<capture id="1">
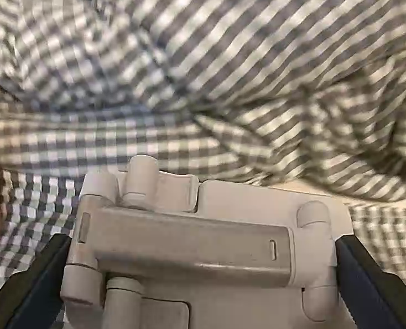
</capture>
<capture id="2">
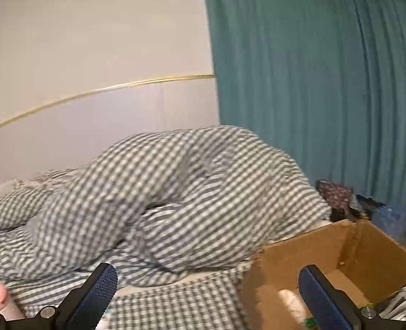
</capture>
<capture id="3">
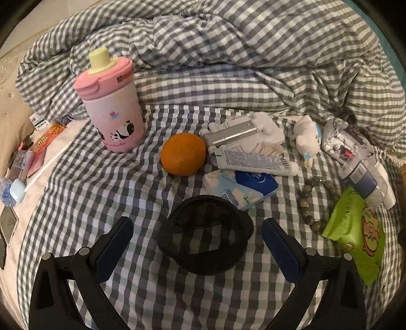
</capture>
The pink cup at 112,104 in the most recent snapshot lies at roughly 16.2 cm from the camera.
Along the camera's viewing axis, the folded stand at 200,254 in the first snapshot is 10.1 cm out.
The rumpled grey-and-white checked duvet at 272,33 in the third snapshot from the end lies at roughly 25.5 cm from the camera.
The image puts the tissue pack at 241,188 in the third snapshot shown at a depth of 15.6 cm.
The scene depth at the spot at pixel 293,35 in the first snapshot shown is 25.5 cm.
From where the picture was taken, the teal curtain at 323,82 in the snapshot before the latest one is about 160.2 cm away.
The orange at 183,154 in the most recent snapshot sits 17.3 cm from the camera.
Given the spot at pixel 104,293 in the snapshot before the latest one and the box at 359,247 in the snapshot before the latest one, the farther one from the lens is the box at 359,247 in the snapshot before the latest one.
